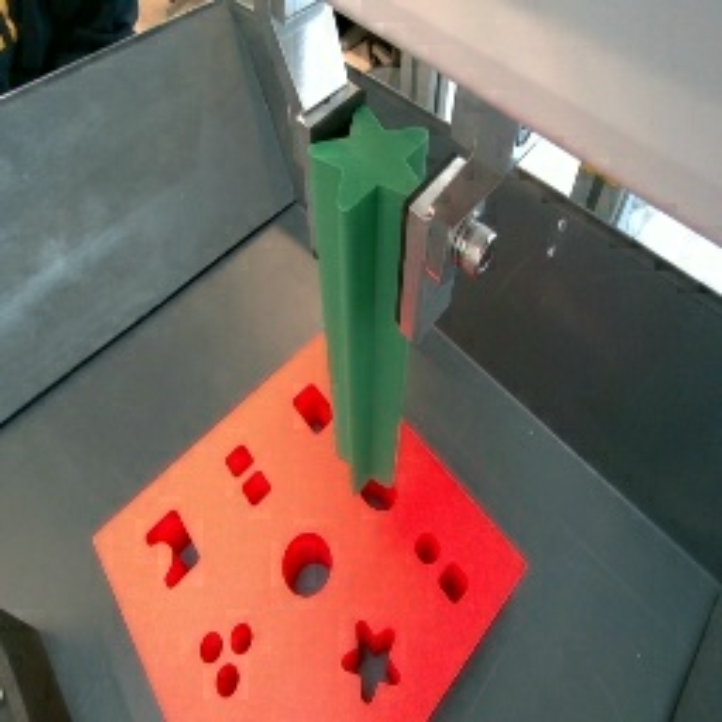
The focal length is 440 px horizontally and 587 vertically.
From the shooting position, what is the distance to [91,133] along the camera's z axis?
0.463 meters

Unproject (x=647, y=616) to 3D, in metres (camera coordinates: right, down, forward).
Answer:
(0.230, 0.150, 0.340)

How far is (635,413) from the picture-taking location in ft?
1.145

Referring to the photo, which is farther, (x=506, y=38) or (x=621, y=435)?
(x=621, y=435)

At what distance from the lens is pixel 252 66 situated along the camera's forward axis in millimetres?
531

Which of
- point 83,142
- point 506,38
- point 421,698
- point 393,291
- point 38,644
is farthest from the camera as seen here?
point 83,142

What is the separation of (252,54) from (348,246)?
48.8 centimetres

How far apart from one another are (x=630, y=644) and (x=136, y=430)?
44.6 cm

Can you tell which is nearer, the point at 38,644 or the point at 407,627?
the point at 407,627

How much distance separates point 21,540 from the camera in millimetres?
377

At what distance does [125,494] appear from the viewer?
39.5 centimetres

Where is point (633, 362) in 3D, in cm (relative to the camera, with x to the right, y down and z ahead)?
(21.4, 0.1, 33.4)

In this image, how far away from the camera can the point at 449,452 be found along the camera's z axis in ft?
1.345

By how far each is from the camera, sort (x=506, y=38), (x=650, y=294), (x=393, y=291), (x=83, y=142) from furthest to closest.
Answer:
(x=83, y=142), (x=650, y=294), (x=393, y=291), (x=506, y=38)

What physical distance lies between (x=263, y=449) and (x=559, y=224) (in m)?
0.269

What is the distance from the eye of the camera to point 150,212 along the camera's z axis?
0.496m

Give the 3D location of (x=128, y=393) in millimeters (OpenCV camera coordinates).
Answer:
(-229, 25, 447)

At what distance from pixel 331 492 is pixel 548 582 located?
0.607 feet

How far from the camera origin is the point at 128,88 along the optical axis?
0.472 metres

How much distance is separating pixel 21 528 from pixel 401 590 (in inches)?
13.11

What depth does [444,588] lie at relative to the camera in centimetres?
32.4

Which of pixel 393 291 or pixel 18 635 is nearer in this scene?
pixel 393 291

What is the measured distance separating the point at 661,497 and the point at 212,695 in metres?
0.363
